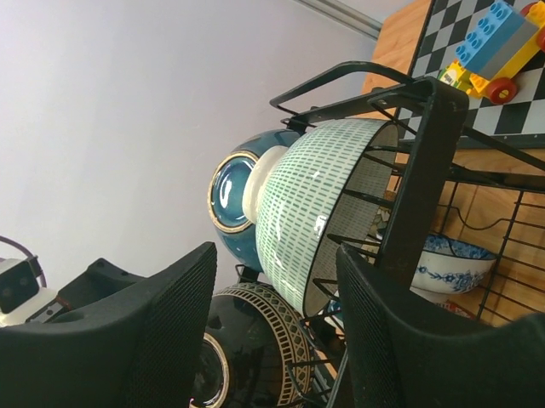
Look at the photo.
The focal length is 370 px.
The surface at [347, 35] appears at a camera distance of 86 centimeters.
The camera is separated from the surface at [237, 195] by 26 centimeters.
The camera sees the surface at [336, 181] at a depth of 15 centimeters.
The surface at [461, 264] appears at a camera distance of 32 centimeters.
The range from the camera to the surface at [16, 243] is 76 centimeters.
